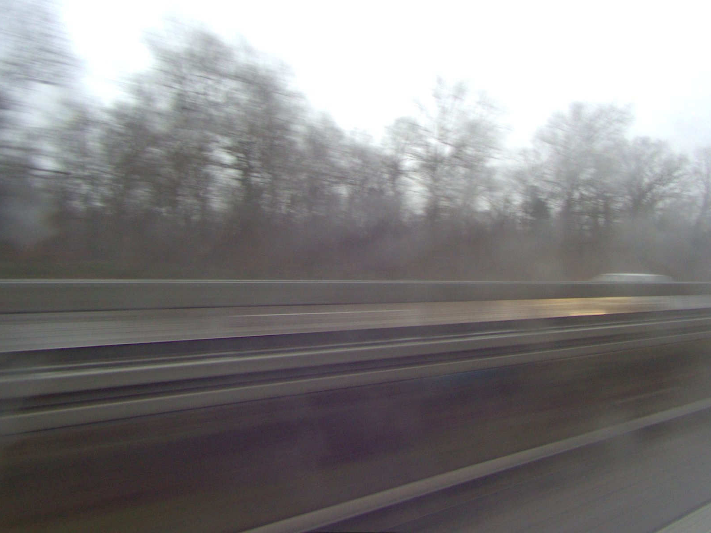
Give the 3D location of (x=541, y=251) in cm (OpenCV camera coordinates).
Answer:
(2105, -169, 4946)

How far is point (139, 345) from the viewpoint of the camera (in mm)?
3501

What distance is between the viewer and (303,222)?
91.2 ft

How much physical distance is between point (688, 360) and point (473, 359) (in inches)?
170

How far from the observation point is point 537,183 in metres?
48.8

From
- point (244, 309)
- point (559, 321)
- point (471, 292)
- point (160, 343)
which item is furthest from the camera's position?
point (559, 321)

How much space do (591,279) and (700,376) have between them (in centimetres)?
182

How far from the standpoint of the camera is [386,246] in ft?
123

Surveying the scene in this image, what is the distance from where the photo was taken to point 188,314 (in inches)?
122

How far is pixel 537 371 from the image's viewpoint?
5.30 meters

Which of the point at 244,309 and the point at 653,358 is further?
the point at 653,358

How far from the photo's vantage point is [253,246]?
31883mm

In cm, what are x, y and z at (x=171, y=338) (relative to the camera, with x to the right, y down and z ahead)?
(-152, 57, 360)

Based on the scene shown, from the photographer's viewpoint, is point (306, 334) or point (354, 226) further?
point (354, 226)

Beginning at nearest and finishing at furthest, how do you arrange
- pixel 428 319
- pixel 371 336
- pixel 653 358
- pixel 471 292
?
pixel 371 336 → pixel 471 292 → pixel 428 319 → pixel 653 358

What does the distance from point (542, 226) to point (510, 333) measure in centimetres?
4928

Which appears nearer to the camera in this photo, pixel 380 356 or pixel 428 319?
pixel 380 356

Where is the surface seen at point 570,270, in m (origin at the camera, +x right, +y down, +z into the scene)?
(24.64, 0.44, 49.94)

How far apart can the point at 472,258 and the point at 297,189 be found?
24431 millimetres

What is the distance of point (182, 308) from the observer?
10.1 ft

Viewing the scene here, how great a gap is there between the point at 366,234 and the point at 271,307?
38.7m

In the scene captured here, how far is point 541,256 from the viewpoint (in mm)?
49455

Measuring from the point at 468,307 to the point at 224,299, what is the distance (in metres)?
2.69
